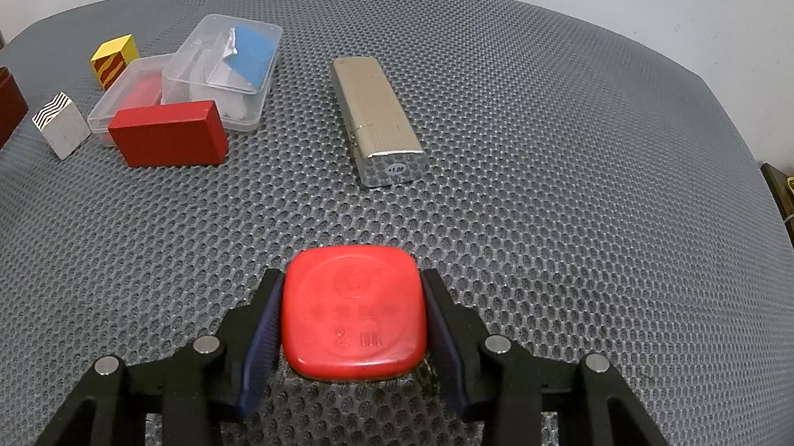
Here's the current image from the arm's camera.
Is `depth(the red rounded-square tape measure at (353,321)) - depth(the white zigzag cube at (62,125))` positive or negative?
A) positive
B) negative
B)
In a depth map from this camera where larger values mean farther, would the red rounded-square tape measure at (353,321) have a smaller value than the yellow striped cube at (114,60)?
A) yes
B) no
A)
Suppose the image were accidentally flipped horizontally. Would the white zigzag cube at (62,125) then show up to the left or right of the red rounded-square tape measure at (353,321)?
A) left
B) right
B)
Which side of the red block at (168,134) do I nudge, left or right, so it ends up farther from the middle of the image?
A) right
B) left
A)
